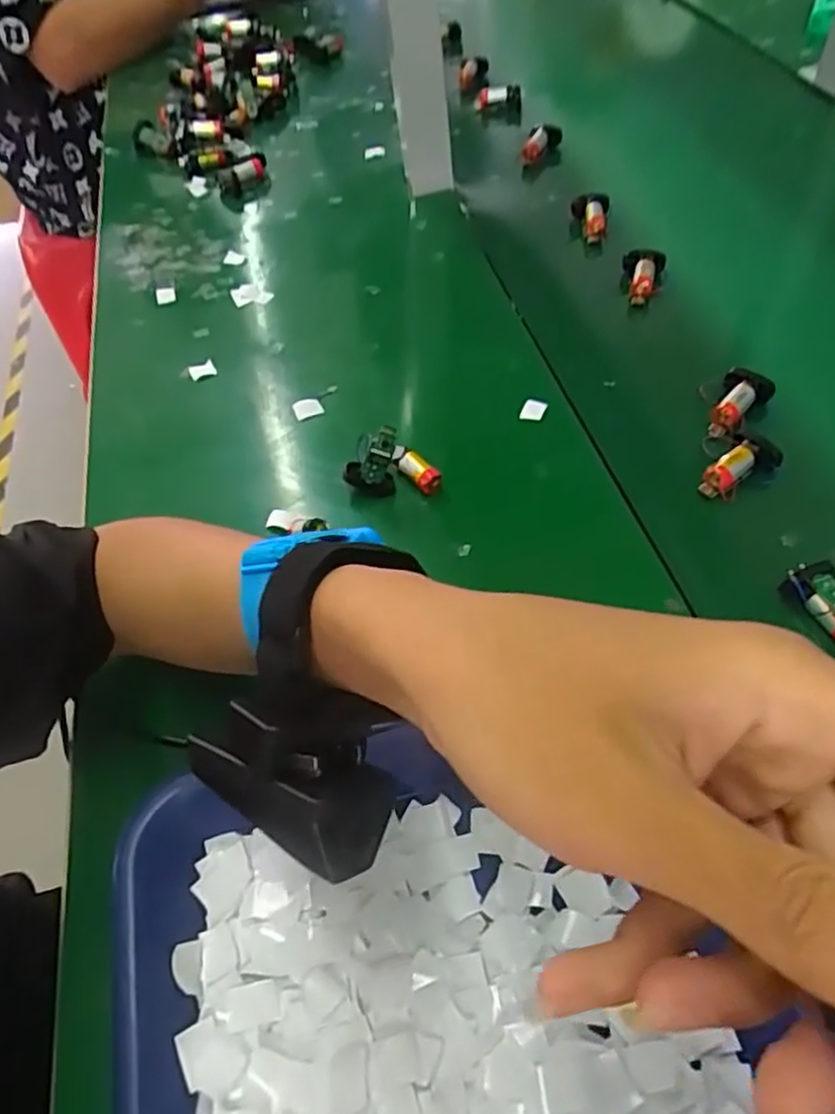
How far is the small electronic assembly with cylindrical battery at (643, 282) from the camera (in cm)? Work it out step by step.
Edge pixels: (643, 249), (643, 307)
Physical size ~ 4.7 cm
Size in the image = 307 - 249 = 58 px
Focal length ~ 690 px
Depth = focal length * physical size / size in the image = 690 * 4.7 / 58 = 55.9 cm
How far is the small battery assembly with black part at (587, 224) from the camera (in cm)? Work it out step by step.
Edge pixels: (589, 194), (589, 249)
Physical size ~ 5.0 cm
Size in the image = 249 - 194 = 55 px
Depth = focal length * physical size / size in the image = 690 * 5.0 / 55 = 62.7 cm
